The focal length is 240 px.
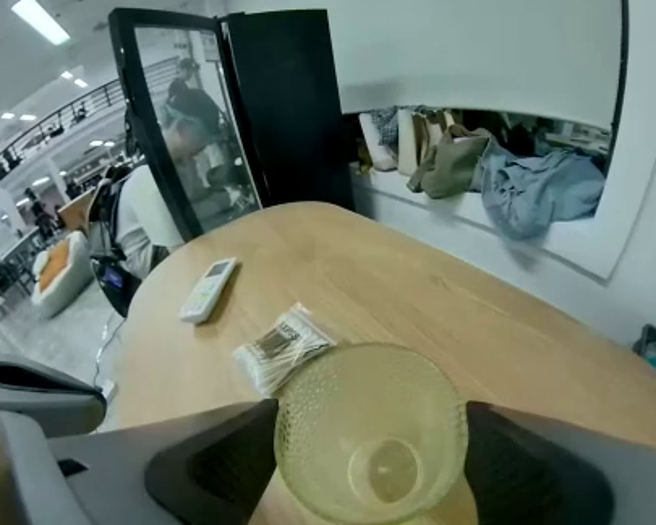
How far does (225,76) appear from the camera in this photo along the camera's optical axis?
684 mm

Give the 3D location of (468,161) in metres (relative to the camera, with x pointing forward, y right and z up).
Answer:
(0.641, 0.413, 0.316)

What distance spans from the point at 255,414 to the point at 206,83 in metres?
0.925

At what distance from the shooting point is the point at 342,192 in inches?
41.46

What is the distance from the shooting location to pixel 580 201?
432 millimetres

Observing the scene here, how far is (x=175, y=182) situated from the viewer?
575 millimetres

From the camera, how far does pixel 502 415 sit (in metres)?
0.061

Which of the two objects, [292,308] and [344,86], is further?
[344,86]

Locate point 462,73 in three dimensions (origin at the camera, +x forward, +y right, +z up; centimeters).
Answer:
(68.0, 44.5, 68.8)

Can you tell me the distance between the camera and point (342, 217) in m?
0.527

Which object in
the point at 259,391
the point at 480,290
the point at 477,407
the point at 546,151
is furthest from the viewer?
the point at 546,151

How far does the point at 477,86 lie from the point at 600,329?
882mm

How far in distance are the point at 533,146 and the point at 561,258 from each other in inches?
24.03

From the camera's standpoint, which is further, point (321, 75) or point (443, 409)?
point (321, 75)

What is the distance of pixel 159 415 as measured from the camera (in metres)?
0.230

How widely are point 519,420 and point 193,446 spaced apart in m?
0.095

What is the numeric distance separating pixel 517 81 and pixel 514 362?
847 mm

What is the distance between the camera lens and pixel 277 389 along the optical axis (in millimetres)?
220

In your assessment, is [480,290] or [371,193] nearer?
[480,290]

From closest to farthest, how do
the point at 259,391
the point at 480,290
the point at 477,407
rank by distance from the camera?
the point at 477,407, the point at 259,391, the point at 480,290

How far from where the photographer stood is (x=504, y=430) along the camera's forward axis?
5.3 cm

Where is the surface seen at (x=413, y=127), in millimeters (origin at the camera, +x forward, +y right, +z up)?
(781, 287, 486)

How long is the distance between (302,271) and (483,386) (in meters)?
0.297
